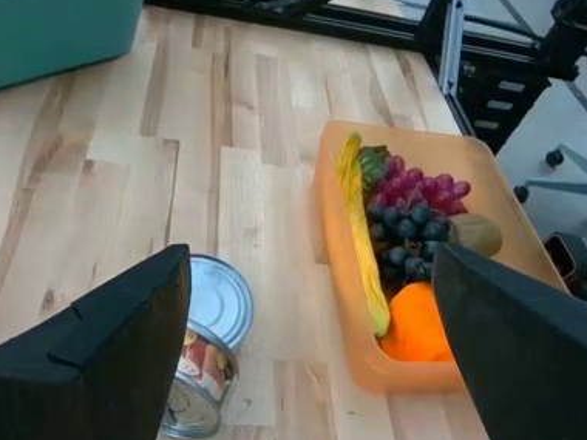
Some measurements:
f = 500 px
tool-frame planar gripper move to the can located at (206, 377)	Left 4.7 cm, then down 15.0 cm
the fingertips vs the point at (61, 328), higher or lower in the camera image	Higher
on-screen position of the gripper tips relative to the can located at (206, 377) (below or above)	Above
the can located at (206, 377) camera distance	28.3 cm
